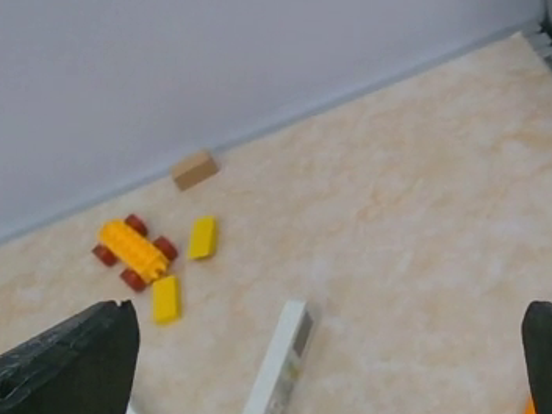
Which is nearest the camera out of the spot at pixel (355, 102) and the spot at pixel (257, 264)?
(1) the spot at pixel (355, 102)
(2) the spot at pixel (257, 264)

2

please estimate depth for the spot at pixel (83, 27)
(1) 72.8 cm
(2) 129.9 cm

1

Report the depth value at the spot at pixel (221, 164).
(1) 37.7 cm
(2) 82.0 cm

2

